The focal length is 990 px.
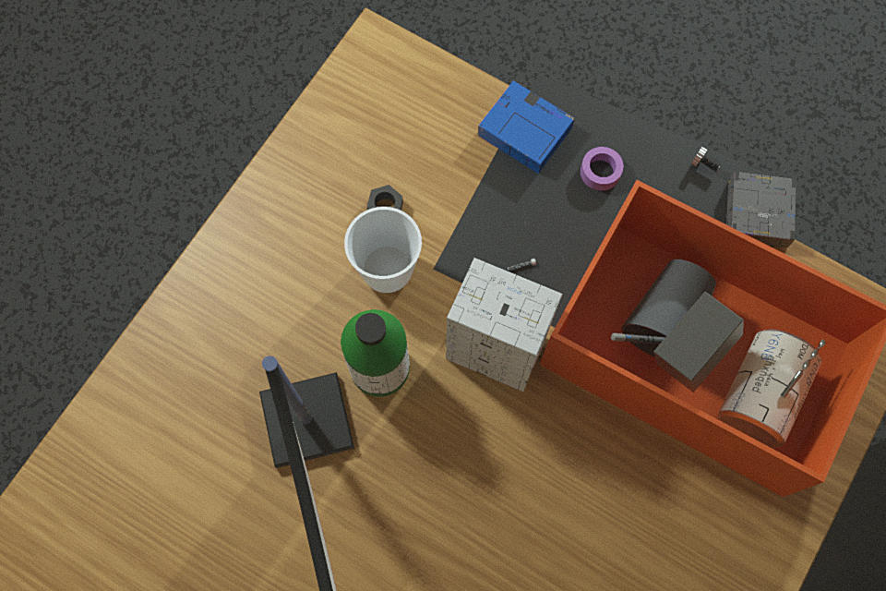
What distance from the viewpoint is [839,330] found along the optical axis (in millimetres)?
1108

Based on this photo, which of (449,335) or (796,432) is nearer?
(449,335)

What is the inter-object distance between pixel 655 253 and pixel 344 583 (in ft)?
1.68

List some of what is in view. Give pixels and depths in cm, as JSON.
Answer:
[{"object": "box", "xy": [499, 323], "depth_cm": 97.0}]

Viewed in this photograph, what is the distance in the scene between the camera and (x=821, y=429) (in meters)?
1.04

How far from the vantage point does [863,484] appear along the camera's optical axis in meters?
1.53

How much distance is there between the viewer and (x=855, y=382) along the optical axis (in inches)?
39.99

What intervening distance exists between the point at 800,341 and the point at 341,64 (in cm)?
64.1

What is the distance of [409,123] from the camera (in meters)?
1.22

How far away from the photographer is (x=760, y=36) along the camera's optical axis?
2.10 m

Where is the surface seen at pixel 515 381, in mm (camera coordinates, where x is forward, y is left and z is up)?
(1086, -80, -95)

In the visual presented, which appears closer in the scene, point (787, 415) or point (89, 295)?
point (787, 415)

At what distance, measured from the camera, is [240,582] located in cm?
104.6

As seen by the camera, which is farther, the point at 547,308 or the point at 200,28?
the point at 200,28

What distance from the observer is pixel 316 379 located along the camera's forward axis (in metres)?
1.10

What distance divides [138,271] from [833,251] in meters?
1.36

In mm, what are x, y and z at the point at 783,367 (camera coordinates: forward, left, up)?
(1042, -359, -75)

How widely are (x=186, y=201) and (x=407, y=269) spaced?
40.80 inches
